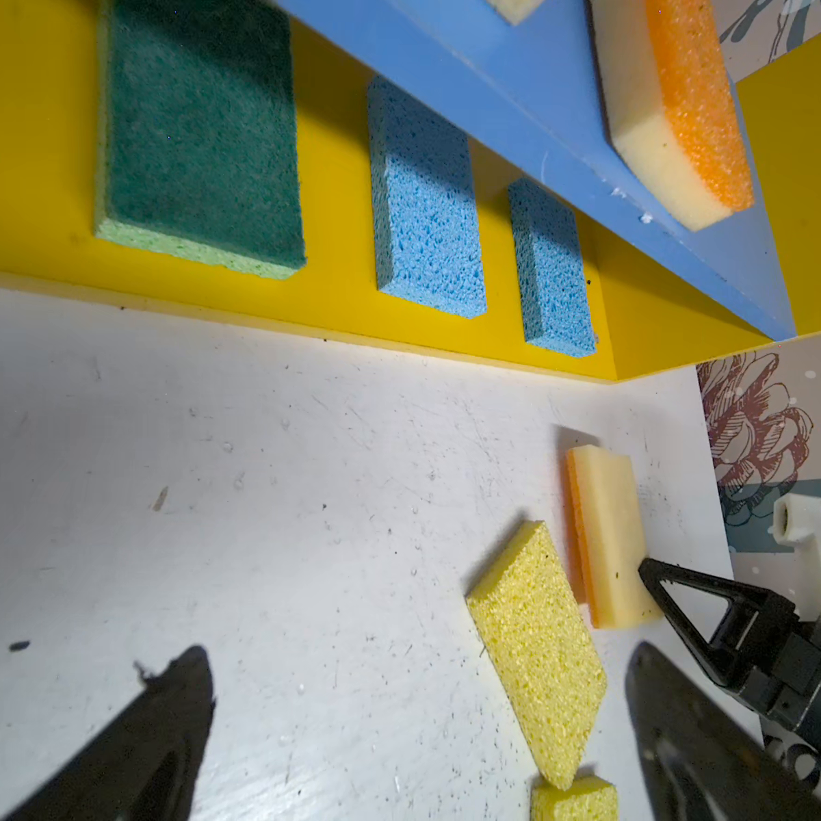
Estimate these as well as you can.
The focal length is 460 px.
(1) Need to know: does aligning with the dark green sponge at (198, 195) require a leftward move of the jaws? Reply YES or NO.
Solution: YES
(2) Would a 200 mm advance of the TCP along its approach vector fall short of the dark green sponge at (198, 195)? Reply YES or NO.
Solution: NO
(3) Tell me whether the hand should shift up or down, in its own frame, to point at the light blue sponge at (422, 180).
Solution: Go up.
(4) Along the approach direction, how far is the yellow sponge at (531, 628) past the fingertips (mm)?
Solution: 126 mm forward.
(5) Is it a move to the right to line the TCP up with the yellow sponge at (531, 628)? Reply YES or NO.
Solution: YES
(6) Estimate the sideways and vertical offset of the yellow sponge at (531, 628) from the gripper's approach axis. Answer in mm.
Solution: The gripper should go 70 mm right and 147 mm down.
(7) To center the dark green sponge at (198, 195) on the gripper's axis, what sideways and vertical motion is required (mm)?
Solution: Go 76 mm left and 75 mm up.
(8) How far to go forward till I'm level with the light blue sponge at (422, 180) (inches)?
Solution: 8.9 in from the fingertips.
